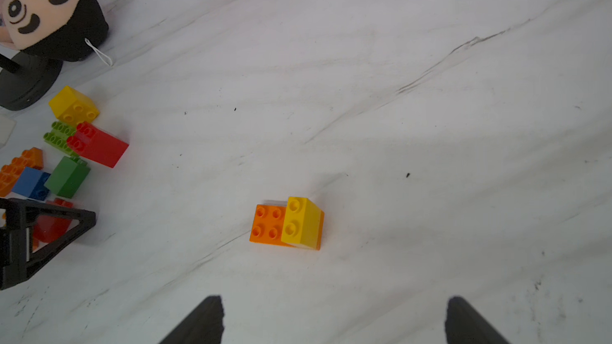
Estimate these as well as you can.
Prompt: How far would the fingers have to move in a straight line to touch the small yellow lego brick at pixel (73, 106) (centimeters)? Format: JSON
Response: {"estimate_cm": 42.4}

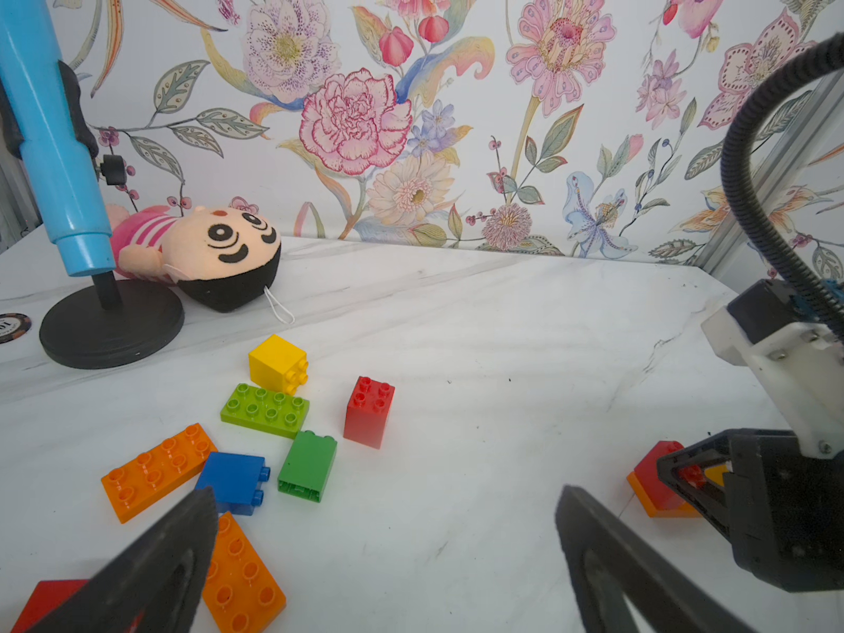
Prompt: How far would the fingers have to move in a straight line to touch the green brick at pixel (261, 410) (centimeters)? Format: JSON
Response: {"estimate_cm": 22.0}

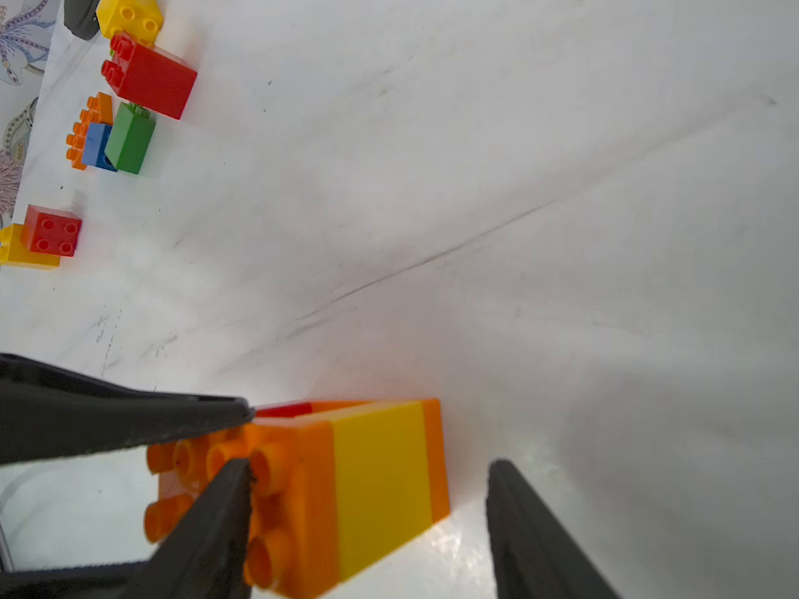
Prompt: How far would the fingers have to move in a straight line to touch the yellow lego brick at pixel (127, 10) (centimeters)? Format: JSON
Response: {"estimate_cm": 34.0}

